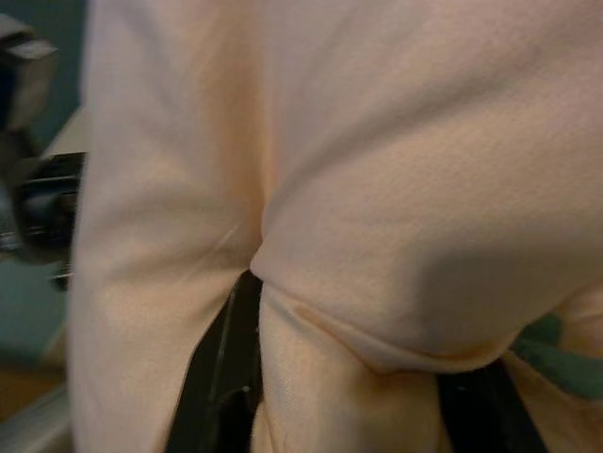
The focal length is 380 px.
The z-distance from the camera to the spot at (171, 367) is 85 mm.
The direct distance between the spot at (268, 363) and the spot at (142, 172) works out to 55 mm.
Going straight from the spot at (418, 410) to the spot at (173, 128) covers 75 mm.
